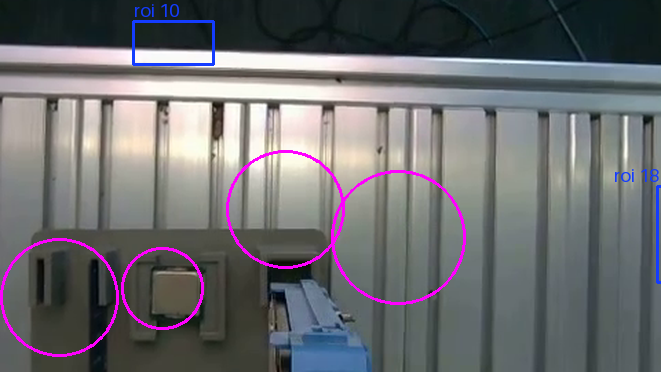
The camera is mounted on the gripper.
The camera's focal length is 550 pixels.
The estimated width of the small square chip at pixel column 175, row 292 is 1.4 inches.
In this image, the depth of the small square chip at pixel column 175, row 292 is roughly 14.6 inches.
